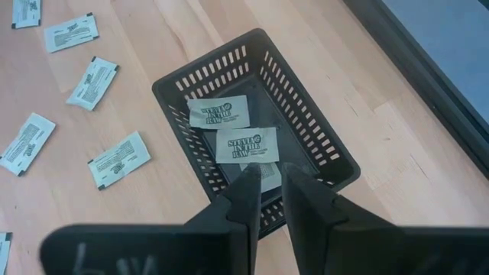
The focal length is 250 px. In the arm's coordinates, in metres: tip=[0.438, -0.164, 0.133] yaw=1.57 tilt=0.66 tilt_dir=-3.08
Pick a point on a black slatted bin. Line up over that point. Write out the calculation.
Black slatted bin: at (243, 69)
Going straight down, the gripper lands at: (261, 198)
Offset right in the image: about -0.017 m
Offset up in the image: about 0.128 m
Image right, in the arm's axes = (cos(yaw), sin(yaw)) = (cos(1.57), sin(1.57)) = (0.001, 1.000)
Image up, in the arm's axes = (-sin(yaw), cos(yaw)) = (-1.000, 0.001)
Move = offset right * image right + offset up * image up = -0.017 * (0.001, 1.000) + 0.128 * (-1.000, 0.001) = (-0.128, -0.017) m
Target = tip + move = (0.438, -0.164) + (-0.128, -0.017) = (0.310, -0.181) m
Distance to move = sqrt((-0.128)^2 + (-0.017)^2) = 0.129 m
Lined up before the move (within 0.02 m)? 0.129 >= 0.02, so no
